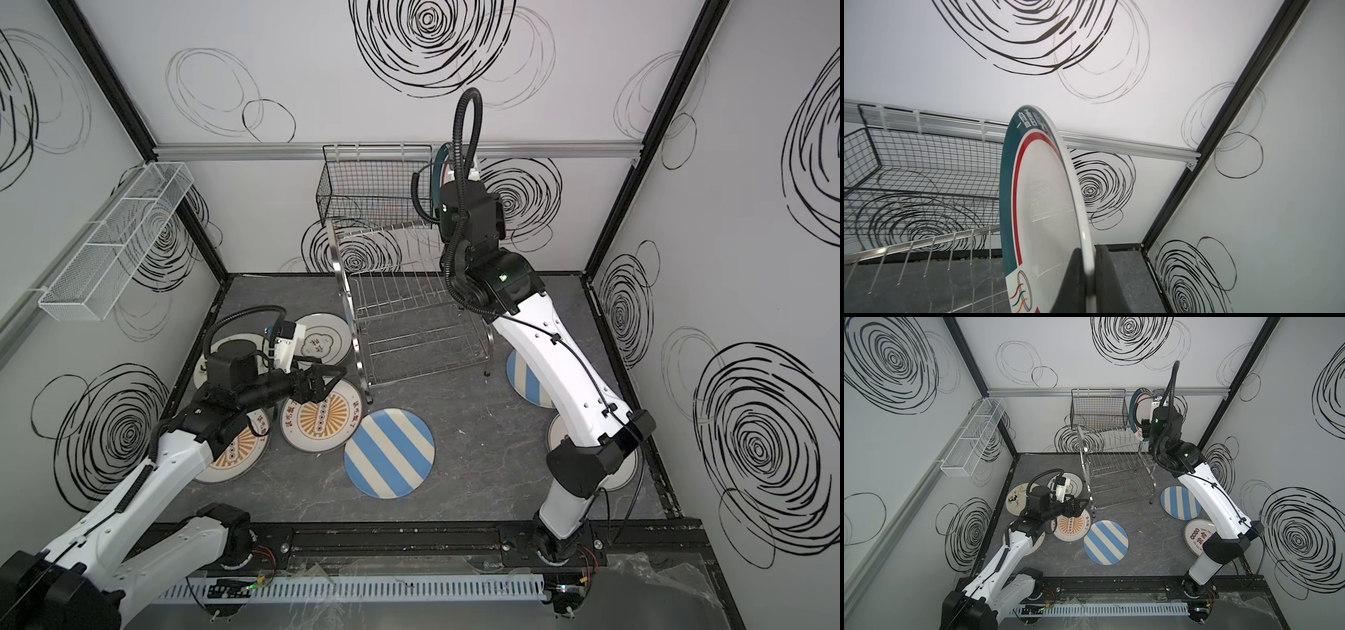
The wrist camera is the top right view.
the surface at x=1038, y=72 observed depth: 35.8 centimetres
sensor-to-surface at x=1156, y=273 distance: 69.1 centimetres
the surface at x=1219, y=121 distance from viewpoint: 48.6 centimetres
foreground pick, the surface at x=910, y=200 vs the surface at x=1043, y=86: the surface at x=1043, y=86
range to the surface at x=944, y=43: 30.7 centimetres
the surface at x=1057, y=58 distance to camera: 35.1 centimetres
